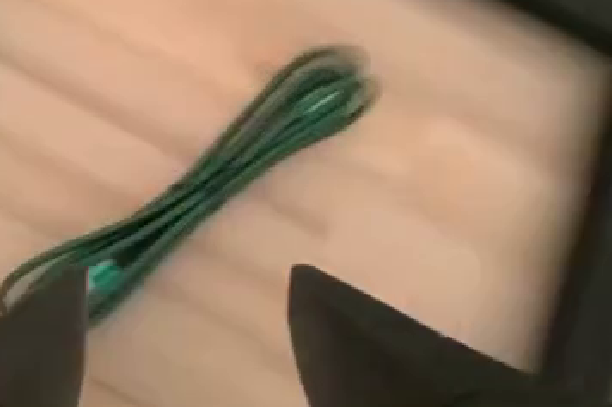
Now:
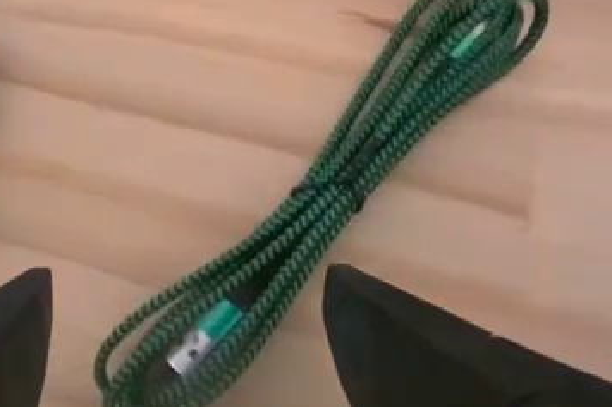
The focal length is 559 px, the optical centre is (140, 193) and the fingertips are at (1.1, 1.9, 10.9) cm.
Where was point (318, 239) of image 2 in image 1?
[184, 226]
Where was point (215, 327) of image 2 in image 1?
[97, 277]
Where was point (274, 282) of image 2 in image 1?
[146, 252]
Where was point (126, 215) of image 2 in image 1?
[37, 176]
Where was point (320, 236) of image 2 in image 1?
[186, 224]
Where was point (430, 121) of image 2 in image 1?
[279, 156]
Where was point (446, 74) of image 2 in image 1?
[298, 125]
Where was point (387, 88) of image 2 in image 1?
[255, 124]
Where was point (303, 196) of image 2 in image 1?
[179, 192]
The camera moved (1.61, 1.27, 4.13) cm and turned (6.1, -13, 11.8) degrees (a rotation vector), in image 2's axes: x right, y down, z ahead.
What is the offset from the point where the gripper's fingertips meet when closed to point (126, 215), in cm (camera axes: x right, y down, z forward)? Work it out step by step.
Same point in image 1: (37, 176)
Lens distortion: small
Corrected for the turn = (37, 176) rotated by (-6.1, 13, -11.8) degrees = (169, 243)
Disparity in x = 169 - 126 = 43 px
Pixels from centre = 169 - 140 = 29 px
Depth = (focal length × move right - pixels from centre × move ahead) / disparity = (559 × 1.61 - 29 × 4.13) / 43 = (899.99 - 119.77) / 43 = 780.22 / 43 = 18.1 cm
Right of the camera = (x - centre x) × depth / focal length = (126 - 140) × 18.1 / 559 = -0.5 cm
Down from the camera = (y - centre y) × depth / focal length = (215 - 193) × 18.1 / 559 = 0.7 cm
From the fingertips = (right, down, depth) - fingertips = (-0.5, 0.7, 18.1) - (1.1, 1.9, 10.9) = (-1.6, -1.2, 7.2) cm
Would closing now pinch that exact spot? no
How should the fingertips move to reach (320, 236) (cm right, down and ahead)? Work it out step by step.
Same point in image 1: (186, 224)
Lens distortion: small
Corrected for the turn = (186, 224) rotated by (-6.1, 13, -11.8) degrees = (331, 263)
Disparity in y = 263 - 236 = 27 px
Pixels from centre = 263 - 193 = 70 px
Depth = (focal length × move down - pixels from centre × move ahead) / disparity = (559 × 1.27 - 70 × 4.13) / 27 = (709.93 - 289.1) / 27 = 420.83 / 27 = 15.6 cm
Right of the camera = (x - centre x) × depth / focal length = (320 - 140) × 15.6 / 559 = 5.0 cm
Down from the camera = (y - centre y) × depth / focal length = (236 - 193) × 15.6 / 559 = 1.2 cm
From the fingertips = (right, down, depth) - fingertips = (5.0, 1.2, 15.6) - (1.1, 1.9, 10.9) = (3.9, -0.7, 4.7) cm
Would closing now pinch that exact spot? no
